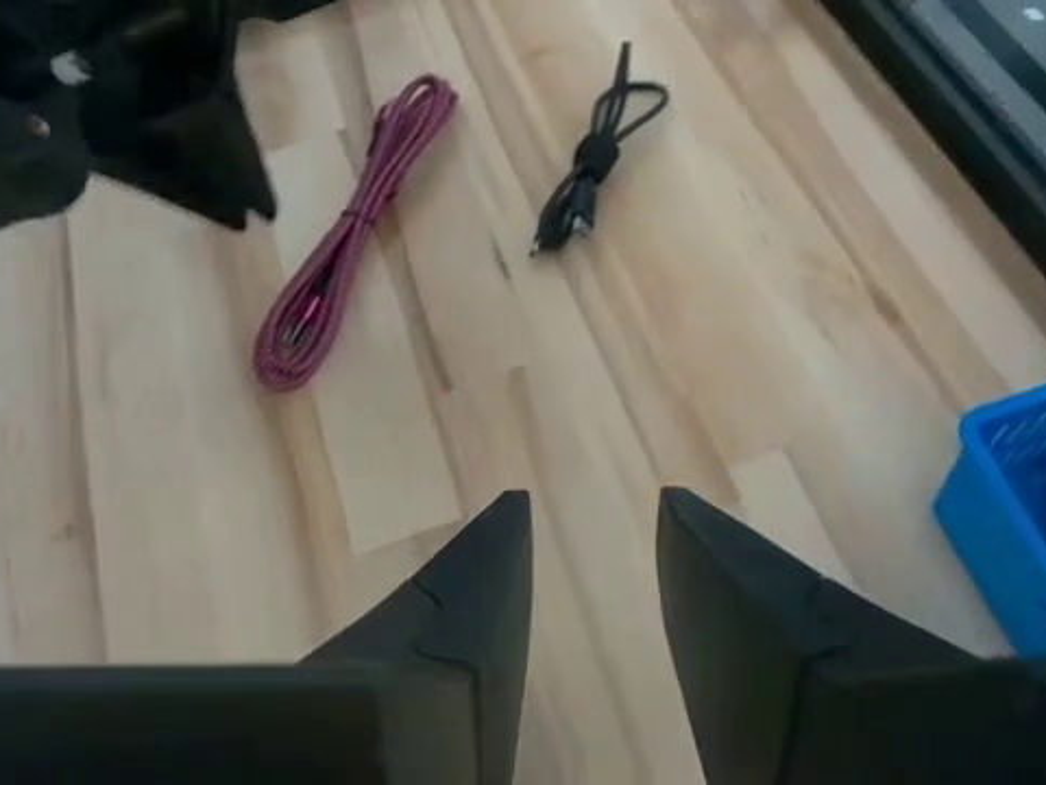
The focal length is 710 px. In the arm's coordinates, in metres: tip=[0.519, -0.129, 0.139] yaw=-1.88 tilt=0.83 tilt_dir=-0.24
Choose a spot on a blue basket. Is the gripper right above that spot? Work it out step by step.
Blue basket: at (1005, 515)
Spot straight below the gripper: (599, 644)
Offset right in the picture ≈ 0.114 m
Offset up in the picture ≈ 0.026 m
Picture right, in the arm's axes = (cos(yaw), sin(yaw)) = (cos(-1.88), sin(-1.88)) = (-0.304, -0.953)
Picture up, in the arm's axes = (-sin(yaw), cos(yaw)) = (0.953, -0.304)
Move = offset right * picture right + offset up * picture up = 0.114 * (-0.304, -0.953) + 0.026 * (0.953, -0.304) = (-0.010, -0.117) m
Goal = tip + move = (0.519, -0.129) + (-0.010, -0.117) = (0.509, -0.246) m
Length of the move = sqrt((-0.010)^2 + (-0.117)^2) = 0.117 m
Lined up (within 0.02 m)? 0.117 >= 0.02, so no
